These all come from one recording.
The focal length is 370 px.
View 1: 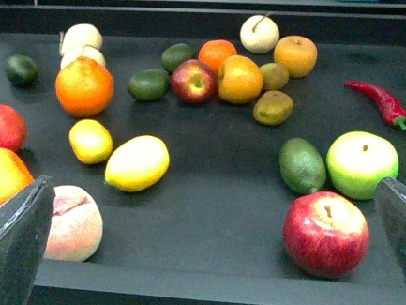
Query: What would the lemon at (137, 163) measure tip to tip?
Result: 9.5 cm
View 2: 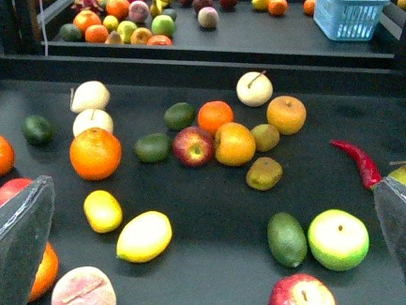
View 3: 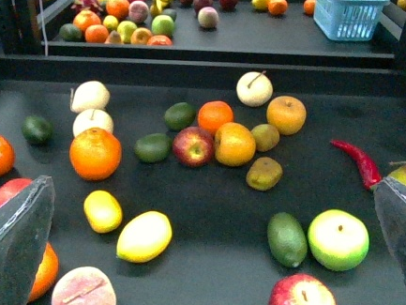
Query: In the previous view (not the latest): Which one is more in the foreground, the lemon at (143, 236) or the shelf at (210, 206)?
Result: the lemon
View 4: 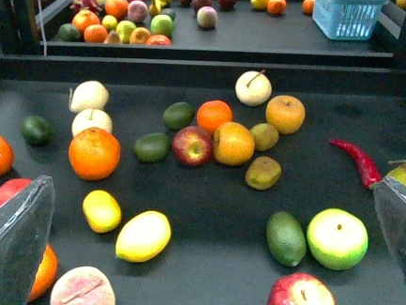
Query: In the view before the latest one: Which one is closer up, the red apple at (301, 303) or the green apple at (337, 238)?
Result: the red apple
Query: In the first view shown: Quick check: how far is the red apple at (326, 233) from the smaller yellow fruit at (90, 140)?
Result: 33.4 cm
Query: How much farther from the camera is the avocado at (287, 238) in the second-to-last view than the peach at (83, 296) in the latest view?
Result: 11.1 cm
